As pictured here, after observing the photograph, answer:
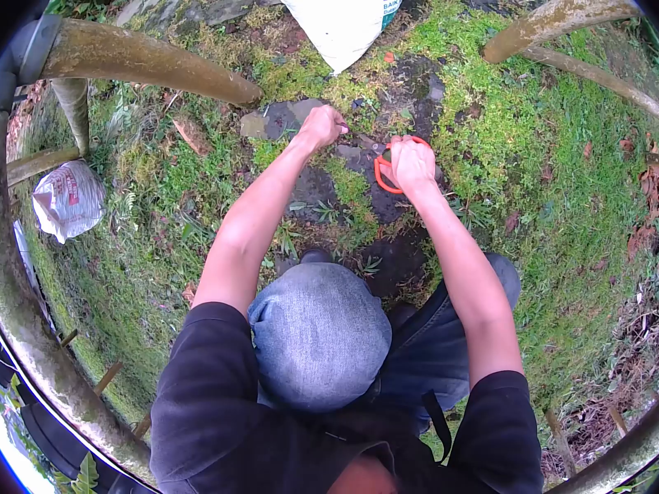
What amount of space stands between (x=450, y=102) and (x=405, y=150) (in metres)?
0.213

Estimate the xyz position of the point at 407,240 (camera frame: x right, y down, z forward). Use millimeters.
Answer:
(185, -16, 584)

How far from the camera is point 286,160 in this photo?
386 mm

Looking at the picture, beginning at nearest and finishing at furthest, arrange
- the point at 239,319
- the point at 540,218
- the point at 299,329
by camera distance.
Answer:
the point at 299,329 → the point at 239,319 → the point at 540,218

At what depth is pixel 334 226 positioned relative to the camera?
1.951ft

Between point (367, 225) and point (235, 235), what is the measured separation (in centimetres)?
34.1

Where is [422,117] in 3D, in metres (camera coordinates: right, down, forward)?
(0.200, -0.284, 0.475)

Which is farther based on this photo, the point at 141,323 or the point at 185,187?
the point at 141,323

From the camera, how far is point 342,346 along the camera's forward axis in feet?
0.585

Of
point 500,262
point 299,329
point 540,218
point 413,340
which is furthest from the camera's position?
point 540,218

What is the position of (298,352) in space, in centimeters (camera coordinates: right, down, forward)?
(-2.4, 8.0, 18.0)

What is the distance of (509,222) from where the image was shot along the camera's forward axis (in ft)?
1.764

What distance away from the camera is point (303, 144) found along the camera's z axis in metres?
0.410

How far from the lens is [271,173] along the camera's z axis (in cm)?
37.1

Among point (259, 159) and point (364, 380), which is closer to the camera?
point (364, 380)

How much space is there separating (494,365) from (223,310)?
1.052 ft

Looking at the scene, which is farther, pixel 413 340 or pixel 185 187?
pixel 185 187

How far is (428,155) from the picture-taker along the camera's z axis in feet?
1.310

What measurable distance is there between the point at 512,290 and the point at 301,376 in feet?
1.150

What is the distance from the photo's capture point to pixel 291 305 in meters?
0.192

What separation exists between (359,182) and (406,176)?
0.531 ft

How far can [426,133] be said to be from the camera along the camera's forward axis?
48.8 cm

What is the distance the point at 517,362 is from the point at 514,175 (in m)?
0.483
